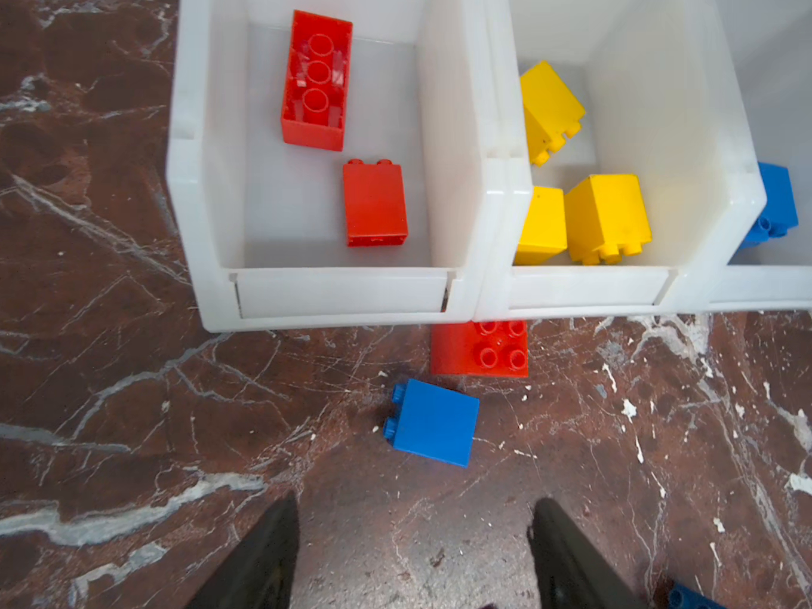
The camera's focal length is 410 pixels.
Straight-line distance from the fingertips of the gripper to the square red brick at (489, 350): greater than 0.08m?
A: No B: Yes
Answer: B: Yes
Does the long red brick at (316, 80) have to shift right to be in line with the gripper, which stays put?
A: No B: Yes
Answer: B: Yes
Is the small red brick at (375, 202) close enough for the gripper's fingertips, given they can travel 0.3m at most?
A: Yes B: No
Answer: A: Yes
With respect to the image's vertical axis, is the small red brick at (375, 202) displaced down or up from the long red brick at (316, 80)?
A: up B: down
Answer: B: down
